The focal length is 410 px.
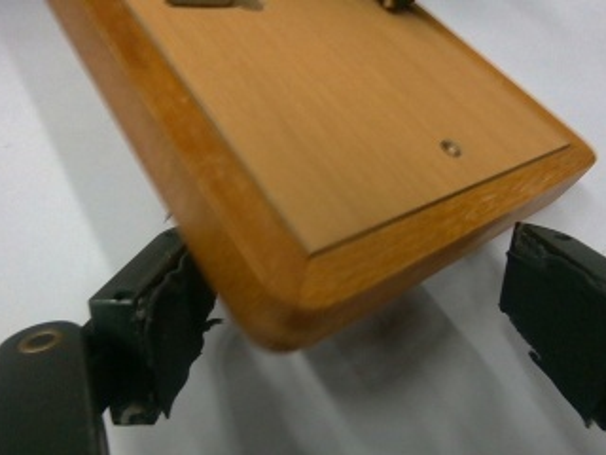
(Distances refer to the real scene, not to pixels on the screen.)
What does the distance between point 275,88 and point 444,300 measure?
75mm

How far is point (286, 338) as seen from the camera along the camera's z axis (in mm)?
68

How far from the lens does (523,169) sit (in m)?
0.09

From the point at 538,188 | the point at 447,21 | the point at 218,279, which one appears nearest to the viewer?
the point at 218,279

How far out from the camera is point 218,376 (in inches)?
4.14

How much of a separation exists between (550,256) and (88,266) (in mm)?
116

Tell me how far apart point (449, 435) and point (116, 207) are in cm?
11.4

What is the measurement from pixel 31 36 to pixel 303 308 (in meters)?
0.17

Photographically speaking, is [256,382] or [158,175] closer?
[158,175]

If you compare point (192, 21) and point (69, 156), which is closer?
point (192, 21)

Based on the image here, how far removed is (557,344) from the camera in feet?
0.25

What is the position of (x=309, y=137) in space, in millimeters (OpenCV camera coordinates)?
(1, -18, 82)

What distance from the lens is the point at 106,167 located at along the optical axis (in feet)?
0.45

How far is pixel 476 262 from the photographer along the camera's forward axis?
0.12 metres

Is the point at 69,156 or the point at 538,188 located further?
the point at 69,156

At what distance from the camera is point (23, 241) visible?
12.2 cm

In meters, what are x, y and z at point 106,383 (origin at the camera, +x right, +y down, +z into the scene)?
(-0.031, 0.025, 0.065)

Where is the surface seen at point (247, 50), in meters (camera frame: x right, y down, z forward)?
(-0.013, -0.041, 0.095)

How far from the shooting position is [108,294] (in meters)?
0.07

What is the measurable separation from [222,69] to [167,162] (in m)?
0.03

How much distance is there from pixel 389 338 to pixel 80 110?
0.13 metres

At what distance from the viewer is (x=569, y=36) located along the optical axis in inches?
7.02

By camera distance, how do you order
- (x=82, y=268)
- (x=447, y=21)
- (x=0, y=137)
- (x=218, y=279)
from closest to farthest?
(x=218, y=279) → (x=82, y=268) → (x=0, y=137) → (x=447, y=21)
